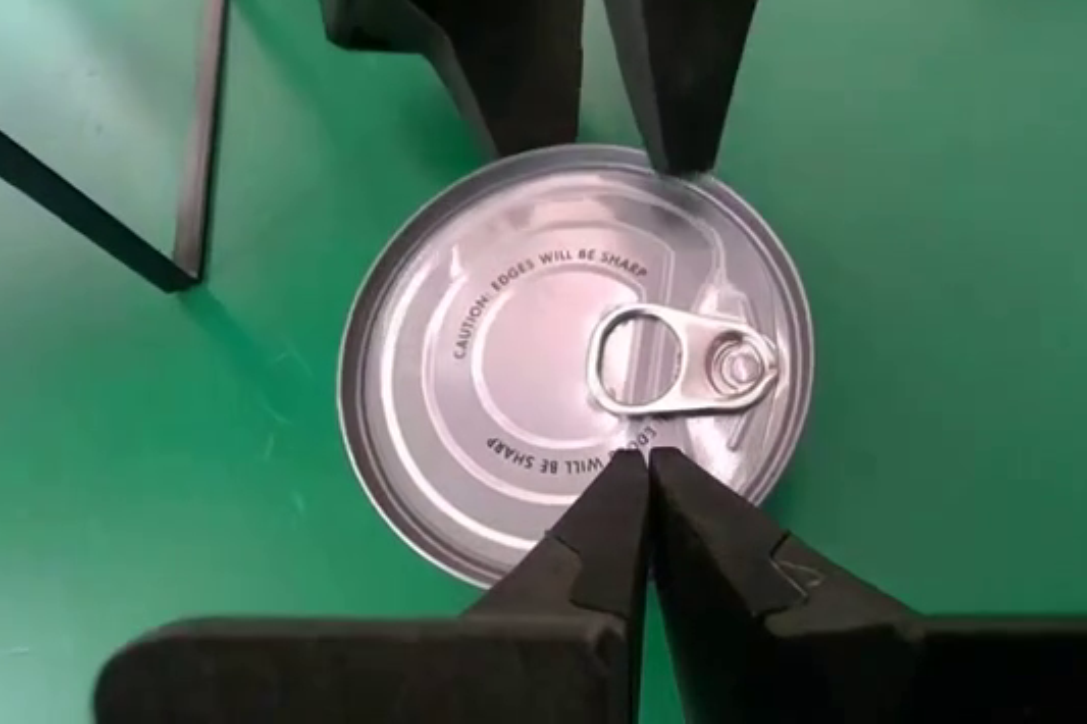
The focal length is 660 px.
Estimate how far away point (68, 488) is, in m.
0.171
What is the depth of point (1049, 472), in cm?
12.1
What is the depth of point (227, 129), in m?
0.224
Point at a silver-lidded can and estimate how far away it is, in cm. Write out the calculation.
Location: (580, 317)
Edge pixels: (341, 419), (797, 280)
Size in the image = sqrt((797 - 341)^2 + (419 - 280)^2) = 477 px
Physical size ≈ 8.7 cm
Depth = focal length * physical size / size in the image = 660 * 8.7 / 477 = 12.0 cm
